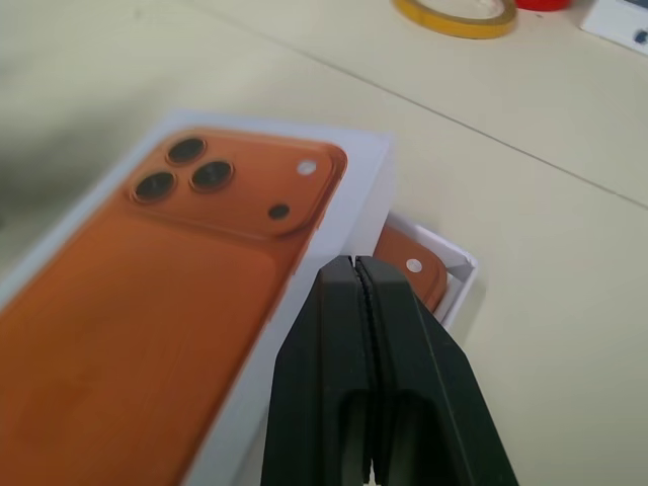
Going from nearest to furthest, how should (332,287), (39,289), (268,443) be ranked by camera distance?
(268,443), (332,287), (39,289)

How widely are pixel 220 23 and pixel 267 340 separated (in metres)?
0.303

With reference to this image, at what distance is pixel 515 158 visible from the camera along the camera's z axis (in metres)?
0.243

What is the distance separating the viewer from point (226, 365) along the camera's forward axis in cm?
9.1

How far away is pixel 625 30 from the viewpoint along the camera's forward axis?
0.331 m

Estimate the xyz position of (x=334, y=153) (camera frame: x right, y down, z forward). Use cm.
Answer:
(0.5, -2.9, 13.1)

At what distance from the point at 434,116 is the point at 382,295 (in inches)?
8.66

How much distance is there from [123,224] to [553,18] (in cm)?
43.2

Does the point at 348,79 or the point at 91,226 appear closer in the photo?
the point at 91,226

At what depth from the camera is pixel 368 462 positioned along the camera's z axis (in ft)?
0.206

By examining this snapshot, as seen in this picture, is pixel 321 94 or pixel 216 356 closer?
pixel 216 356

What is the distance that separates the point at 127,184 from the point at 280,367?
0.103 meters

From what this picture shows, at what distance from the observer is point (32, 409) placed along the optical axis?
9.2 centimetres

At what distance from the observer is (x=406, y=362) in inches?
2.39

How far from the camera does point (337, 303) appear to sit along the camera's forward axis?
0.072 metres

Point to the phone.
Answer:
(406,271)

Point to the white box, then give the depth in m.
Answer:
(458, 271), 0.173 m

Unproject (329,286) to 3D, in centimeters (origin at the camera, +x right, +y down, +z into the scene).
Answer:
(0.2, 0.8, 7.7)

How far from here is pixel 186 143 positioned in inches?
5.84
